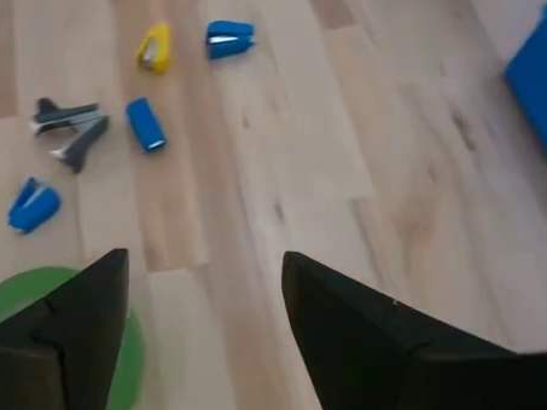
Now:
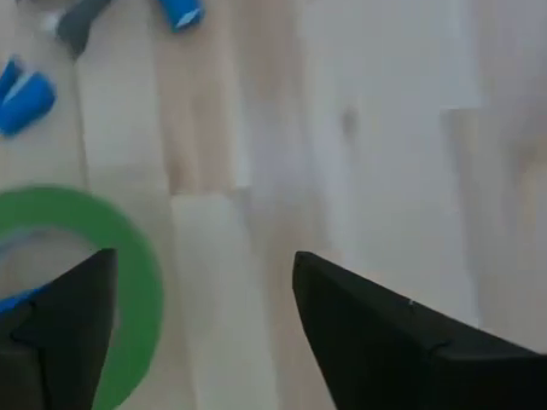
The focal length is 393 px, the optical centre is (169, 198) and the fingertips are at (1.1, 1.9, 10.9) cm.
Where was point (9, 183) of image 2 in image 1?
[25, 267]
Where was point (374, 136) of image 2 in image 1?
[299, 220]
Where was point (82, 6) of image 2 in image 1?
[81, 139]
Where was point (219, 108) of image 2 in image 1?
[181, 206]
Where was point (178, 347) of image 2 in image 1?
[157, 406]
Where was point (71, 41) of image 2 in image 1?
[73, 163]
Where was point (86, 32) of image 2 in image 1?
[83, 157]
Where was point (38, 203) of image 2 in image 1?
[47, 280]
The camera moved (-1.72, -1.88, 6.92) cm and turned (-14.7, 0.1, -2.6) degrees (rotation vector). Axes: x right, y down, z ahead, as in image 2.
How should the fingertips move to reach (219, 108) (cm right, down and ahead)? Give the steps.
Same point in image 1: (181, 206)
Lens distortion: small
Without the rotation = (181, 206) rotated by (14.7, -0.1, 2.6) degrees = (183, 104)
Parallax in x = 183 − 219 = -36 px
Pixels from centre = 183 − 169 = 14 px
Depth = (focal length × move right − pixels from centre × move ahead) / parallax = (393 × (-1.72) − 14 × 6.92) / (-36) = (-675.96 − 96.88) / (-36) = -772.84 / (-36) = 21.5 cm
Right of the camera = (x − centre x) × depth / focal length = (219 − 169) × 21.5 / 393 = 2.7 cm
Down from the camera = (y − centre y) × depth / focal length = (108 − 198) × 21.5 / 393 = -4.9 cm
Offset = (right, down, depth) − fingertips = (2.7, -4.9, 21.5) − (1.1, 1.9, 10.9) = (1.6, -6.8, 10.6) cm
Would the fingertips close on that exact spot? no
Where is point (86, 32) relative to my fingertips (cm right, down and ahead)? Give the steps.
Same point in image 1: (83, 157)
Lens distortion: small
Without the rotation = (83, 157) rotated by (14.7, -0.1, 2.6) degrees = (81, 46)
Parallax in y = 46 − 32 = 14 px
Pixels from centre = 46 − 198 = -152 px
Depth = (focal length × move down − pixels from centre × move ahead) / parallax = (393 × (-1.88) − (-152) × 6.92) / 14 = (-738.84 − (-1051.84)) / 14 = 313 / 14 = 22.4 cm
Right of the camera ≈ -4.8 cm
Down from the camera ≈ -9.6 cm
Offset = (right, down, depth) − fingertips = (-4.8, -9.6, 22.4) − (1.1, 1.9, 10.9) = (-5.9, -11.5, 11.5) cm
Would the fingertips close on that exact spot? no
